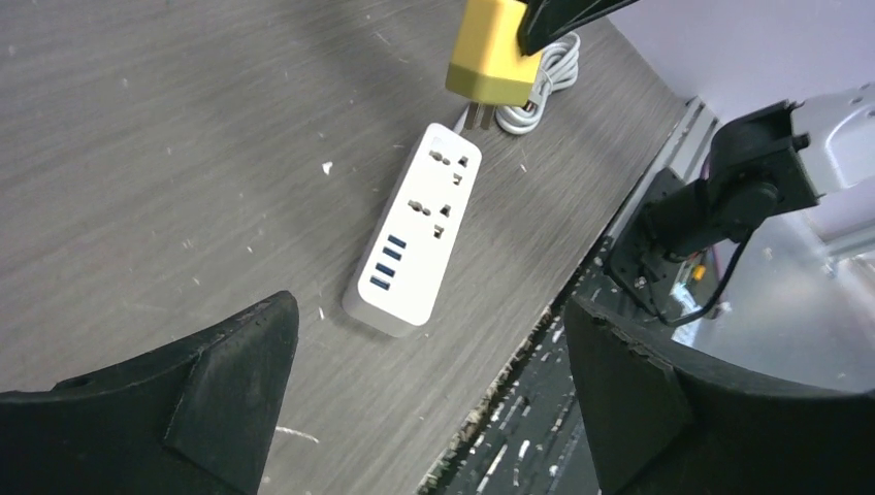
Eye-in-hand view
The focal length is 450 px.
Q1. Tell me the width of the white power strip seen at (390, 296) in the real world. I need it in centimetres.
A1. About 5.1 cm

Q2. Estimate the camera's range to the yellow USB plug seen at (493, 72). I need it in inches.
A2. About 7.8 in

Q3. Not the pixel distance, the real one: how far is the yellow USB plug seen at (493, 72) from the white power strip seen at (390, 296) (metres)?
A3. About 0.135 m

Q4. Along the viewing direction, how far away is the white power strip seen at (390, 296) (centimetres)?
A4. About 26.4 cm

